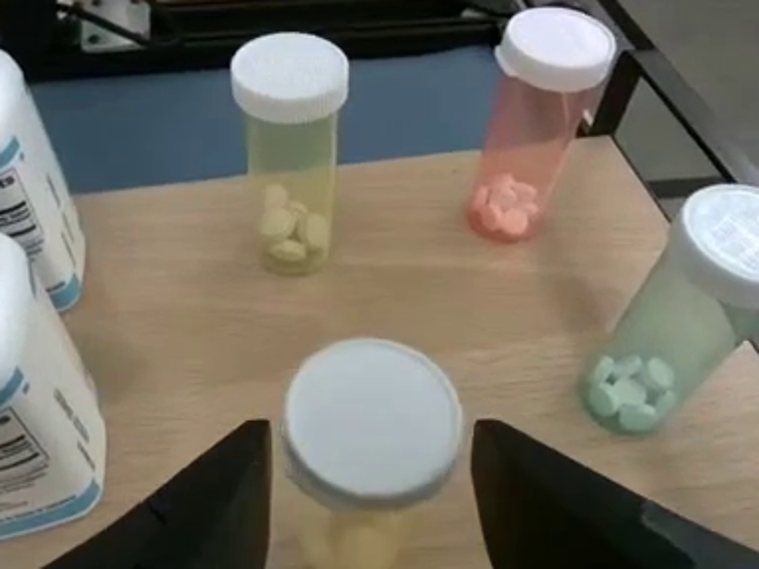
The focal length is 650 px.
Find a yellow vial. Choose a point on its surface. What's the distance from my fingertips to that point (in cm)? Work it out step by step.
Where the fingertips would meet: at (391, 455), depth ≈ 10.9 cm
Yellow vial: at (288, 68), depth ≈ 14.5 cm
Ahead = object depth − fingertip depth = 14.5 − 10.9 = 3.6 cm
Right of the fingertips ≈ -2.0 cm
Down from the fingertips ≈ -8.1 cm
Total distance = √(ahead² + right² + down²) = √(3.6² + (-2.0)² + (-8.1)²) = 9.1 cm
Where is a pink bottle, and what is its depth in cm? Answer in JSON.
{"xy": [557, 50], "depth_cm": 15.4}
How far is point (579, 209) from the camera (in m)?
0.209
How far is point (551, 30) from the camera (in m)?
0.158
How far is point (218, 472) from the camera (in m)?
0.082
